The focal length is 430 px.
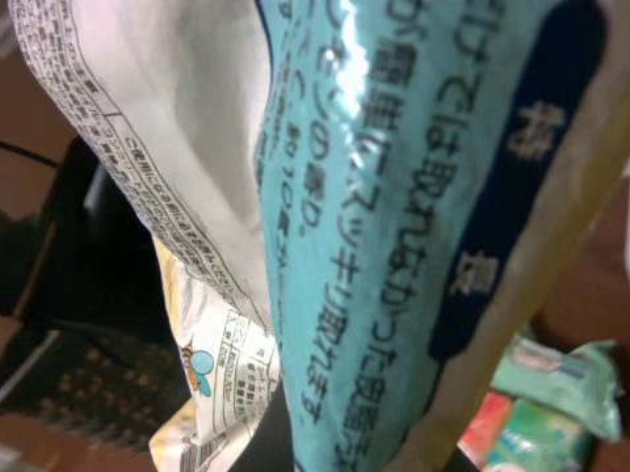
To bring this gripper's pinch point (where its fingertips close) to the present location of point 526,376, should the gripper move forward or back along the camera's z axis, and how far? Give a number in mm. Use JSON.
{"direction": "forward", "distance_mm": 241}

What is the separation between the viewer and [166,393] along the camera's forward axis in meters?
0.52

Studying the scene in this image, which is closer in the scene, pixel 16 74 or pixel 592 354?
pixel 592 354

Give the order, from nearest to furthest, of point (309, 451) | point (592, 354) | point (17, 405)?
point (309, 451) → point (592, 354) → point (17, 405)

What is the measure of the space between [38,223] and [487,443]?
0.36 meters

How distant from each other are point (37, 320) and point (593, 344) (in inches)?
15.66

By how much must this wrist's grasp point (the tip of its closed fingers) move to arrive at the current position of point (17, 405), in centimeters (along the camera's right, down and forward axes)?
(-30.6, 13.9, 35.0)

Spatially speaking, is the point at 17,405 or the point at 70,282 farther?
the point at 17,405

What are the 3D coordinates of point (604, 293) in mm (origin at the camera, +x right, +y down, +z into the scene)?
(266, 52, 376)

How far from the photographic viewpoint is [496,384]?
357 millimetres

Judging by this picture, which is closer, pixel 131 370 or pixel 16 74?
pixel 131 370

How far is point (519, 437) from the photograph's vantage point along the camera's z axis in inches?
12.38

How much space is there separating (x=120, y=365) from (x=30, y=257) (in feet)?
0.86

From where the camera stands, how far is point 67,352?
455mm

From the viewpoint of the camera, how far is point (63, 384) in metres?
0.46

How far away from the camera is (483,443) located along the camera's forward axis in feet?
1.09

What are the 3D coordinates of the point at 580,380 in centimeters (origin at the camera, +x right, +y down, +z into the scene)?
(19.7, 10.7, 30.4)

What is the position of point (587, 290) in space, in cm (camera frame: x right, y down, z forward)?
(25.8, 5.1, 38.9)

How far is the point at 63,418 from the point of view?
1.558 feet

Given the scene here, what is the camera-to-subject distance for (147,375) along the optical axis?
0.51 meters

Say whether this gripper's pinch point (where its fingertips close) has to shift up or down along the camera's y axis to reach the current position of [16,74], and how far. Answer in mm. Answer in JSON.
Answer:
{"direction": "up", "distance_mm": 337}

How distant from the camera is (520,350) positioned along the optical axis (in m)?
0.35

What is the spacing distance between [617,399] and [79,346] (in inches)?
19.85

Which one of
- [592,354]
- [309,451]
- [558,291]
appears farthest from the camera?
[558,291]

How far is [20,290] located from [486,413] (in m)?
0.35

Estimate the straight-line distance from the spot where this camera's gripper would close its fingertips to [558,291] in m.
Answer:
0.39

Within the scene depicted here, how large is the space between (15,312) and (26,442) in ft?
2.61
